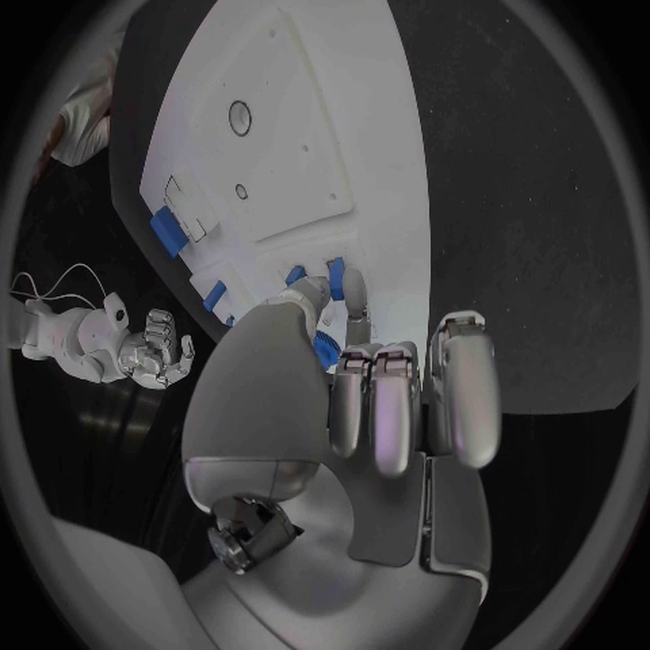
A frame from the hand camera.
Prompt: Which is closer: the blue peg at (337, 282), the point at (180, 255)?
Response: Looks like the blue peg at (337, 282).

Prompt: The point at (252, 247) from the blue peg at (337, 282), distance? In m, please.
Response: I get 0.113 m.

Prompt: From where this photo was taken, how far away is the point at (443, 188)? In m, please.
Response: Estimated at 0.089 m.

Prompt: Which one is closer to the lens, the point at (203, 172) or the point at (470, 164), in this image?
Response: The point at (470, 164) is the nearer one.

